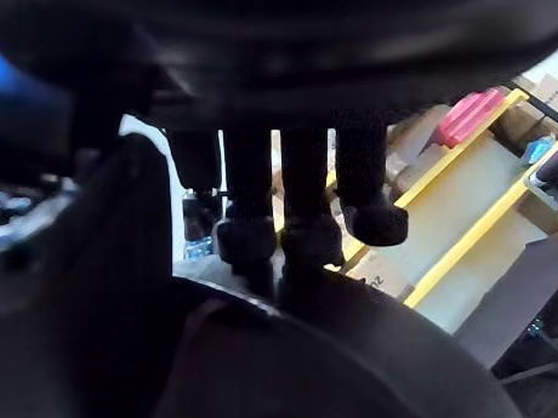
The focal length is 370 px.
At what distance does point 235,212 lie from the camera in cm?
11.2

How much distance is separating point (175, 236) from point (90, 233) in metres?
0.097

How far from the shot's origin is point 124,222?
0.224ft

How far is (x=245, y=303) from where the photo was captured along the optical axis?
0.096 m

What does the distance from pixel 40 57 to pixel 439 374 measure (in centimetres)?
11.6

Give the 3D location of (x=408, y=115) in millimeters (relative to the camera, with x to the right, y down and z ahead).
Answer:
(25, -18, 73)

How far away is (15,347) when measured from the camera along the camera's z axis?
5.8cm

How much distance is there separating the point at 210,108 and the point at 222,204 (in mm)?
58

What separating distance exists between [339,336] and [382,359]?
0.013 m

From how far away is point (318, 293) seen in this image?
10.6cm

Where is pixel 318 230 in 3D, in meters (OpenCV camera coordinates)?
(0.013, 0.007, 0.115)

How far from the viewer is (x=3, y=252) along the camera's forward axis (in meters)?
0.050

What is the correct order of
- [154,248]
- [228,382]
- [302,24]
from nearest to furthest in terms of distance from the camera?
[302,24]
[154,248]
[228,382]

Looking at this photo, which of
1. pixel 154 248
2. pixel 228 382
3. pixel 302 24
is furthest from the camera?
pixel 228 382

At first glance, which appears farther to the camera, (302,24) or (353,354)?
(353,354)

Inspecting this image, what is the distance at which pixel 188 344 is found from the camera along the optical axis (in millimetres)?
105

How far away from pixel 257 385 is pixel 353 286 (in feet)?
0.137

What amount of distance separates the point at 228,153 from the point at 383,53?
6.4 centimetres

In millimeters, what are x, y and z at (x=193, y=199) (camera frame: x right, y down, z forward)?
(-29, -3, 123)

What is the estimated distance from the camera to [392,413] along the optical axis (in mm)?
90

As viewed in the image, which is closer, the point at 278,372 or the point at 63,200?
the point at 63,200

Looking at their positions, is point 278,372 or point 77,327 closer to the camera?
point 77,327

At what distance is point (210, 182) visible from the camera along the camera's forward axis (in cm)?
11.9
